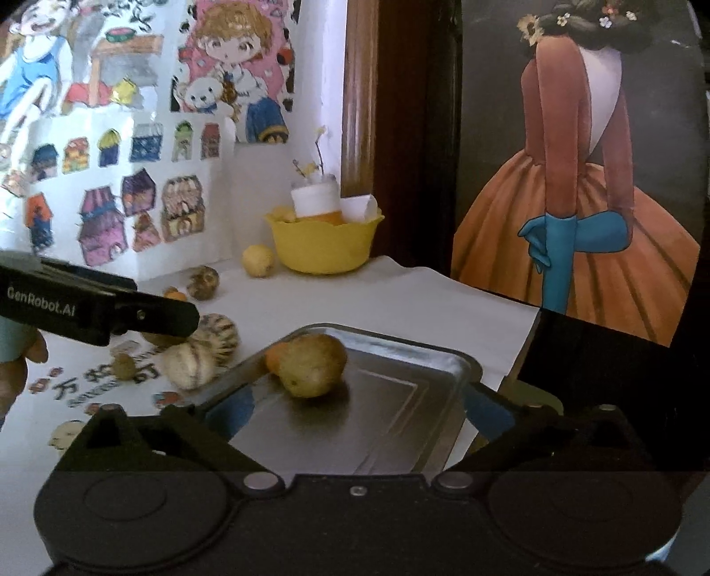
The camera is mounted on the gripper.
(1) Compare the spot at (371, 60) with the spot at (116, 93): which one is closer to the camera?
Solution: spot at (116, 93)
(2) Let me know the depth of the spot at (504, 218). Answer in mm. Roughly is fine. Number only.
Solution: 681
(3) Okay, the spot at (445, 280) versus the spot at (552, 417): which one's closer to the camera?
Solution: spot at (552, 417)
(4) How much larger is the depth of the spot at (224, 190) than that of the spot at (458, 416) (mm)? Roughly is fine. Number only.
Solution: 285
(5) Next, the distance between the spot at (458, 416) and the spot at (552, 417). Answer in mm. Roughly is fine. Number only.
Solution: 164
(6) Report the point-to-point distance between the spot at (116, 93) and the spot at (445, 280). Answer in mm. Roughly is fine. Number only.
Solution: 617
